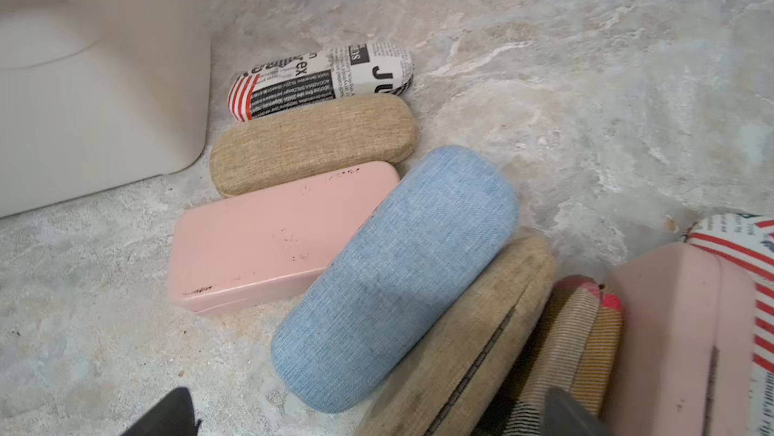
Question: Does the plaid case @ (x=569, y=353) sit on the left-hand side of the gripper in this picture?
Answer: no

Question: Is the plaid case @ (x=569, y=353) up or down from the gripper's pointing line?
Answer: down

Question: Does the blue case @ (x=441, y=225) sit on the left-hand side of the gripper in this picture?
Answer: no

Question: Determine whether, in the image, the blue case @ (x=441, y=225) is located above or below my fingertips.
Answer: above

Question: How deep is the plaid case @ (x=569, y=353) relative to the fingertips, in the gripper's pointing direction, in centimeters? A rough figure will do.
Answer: 5

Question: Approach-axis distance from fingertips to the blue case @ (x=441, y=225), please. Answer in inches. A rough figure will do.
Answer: 4

